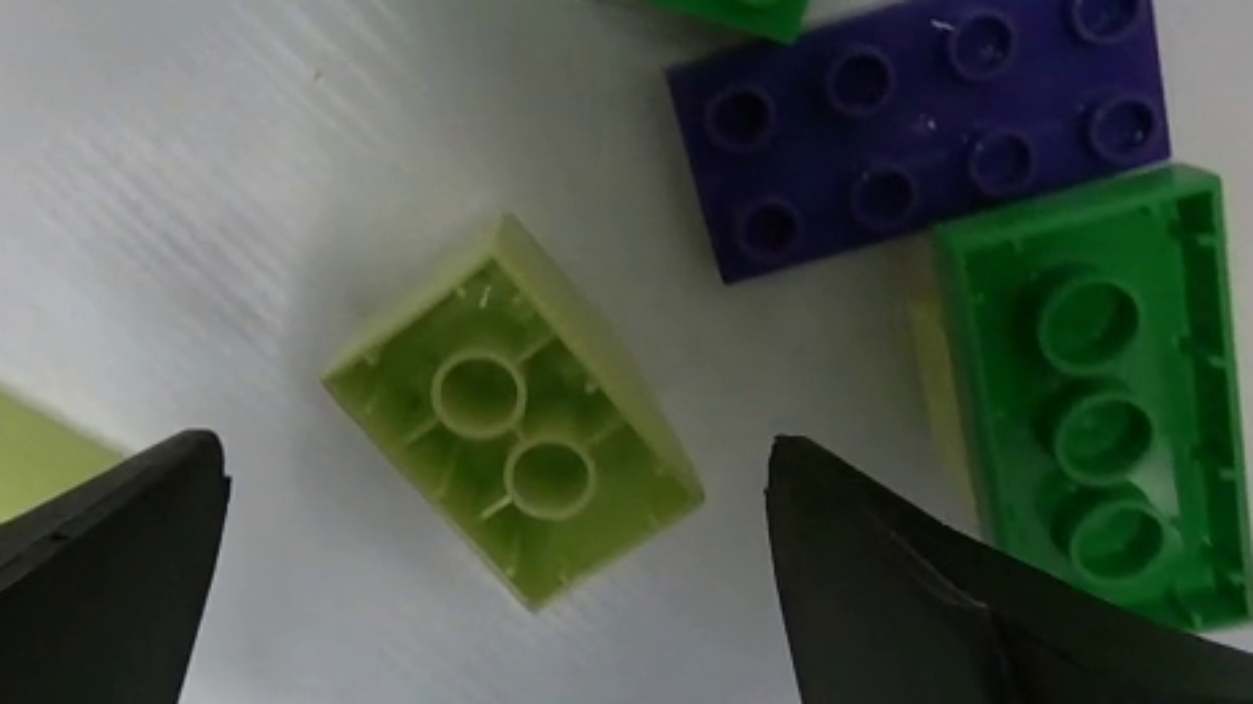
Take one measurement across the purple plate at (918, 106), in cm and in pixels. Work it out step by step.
True size ≈ 6.3 cm
Edge pixels: (695, 175), (1158, 42)
Size in the image = √((1158 - 695)² + (175 - 42)²) = 482 px
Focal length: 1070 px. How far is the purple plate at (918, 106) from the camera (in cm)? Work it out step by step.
Depth = focal length × true size / size in the image = 1070 × 6.3 / 482 = 14.0 cm
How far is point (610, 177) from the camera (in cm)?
15.7
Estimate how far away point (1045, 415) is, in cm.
13.5
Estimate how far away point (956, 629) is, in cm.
8.1
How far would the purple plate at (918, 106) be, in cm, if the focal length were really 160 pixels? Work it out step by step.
Depth = focal length × true size / size in the image = 160 × 6.3 / 482 = 2.1 cm
